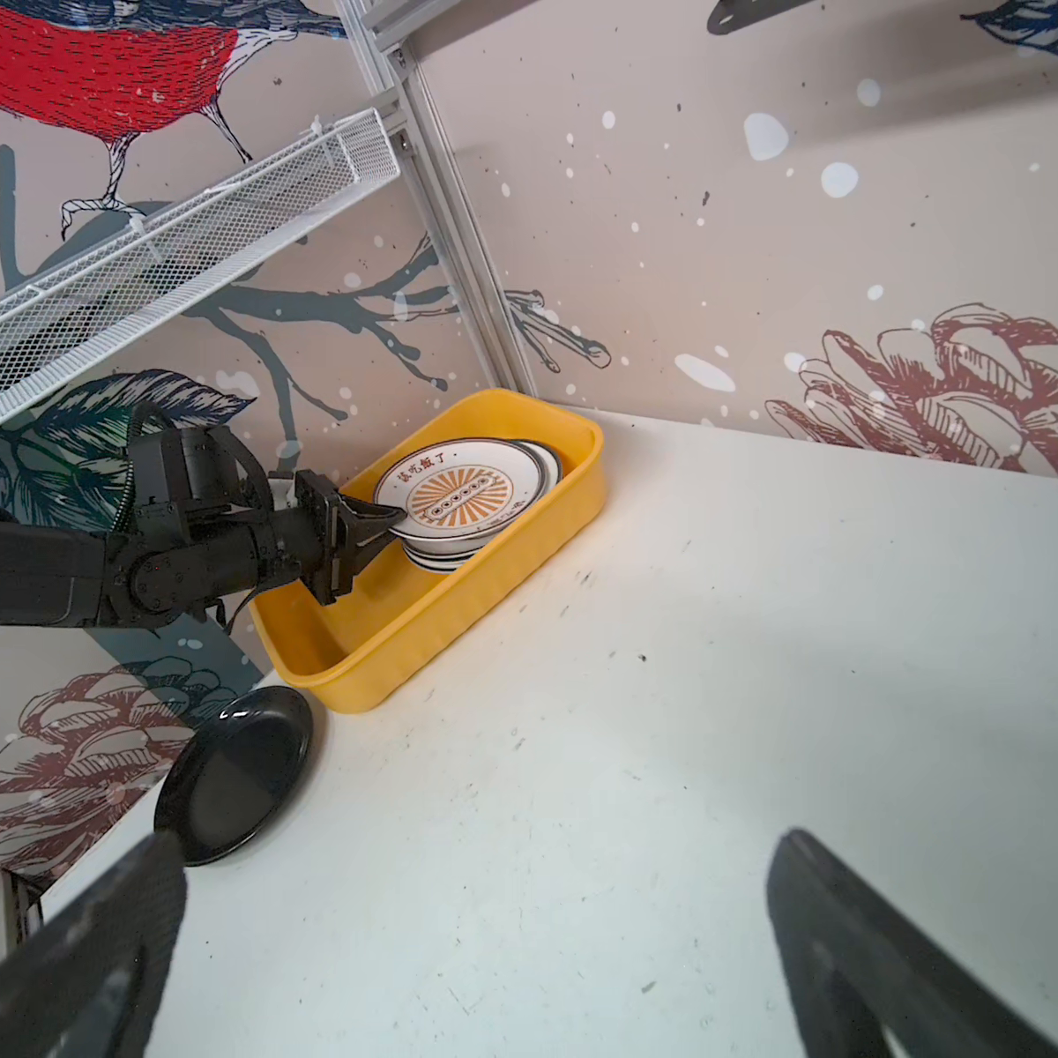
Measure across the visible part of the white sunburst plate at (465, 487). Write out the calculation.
Physical size ≈ 15.5 cm
Edges: (398, 535), (517, 444)
Size in the image = √((517 - 398)² + (535 - 444)²) = 150 px
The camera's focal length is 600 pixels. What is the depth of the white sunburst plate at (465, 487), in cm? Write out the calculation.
Depth = focal length · physical size / size in the image = 600 · 15.5 / 150 = 62.0 cm
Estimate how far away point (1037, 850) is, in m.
0.28
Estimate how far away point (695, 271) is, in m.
0.54
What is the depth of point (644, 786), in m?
0.38
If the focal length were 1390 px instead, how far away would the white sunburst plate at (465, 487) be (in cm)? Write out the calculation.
Depth = focal length · physical size / size in the image = 1390 · 15.5 / 150 = 143.6 cm
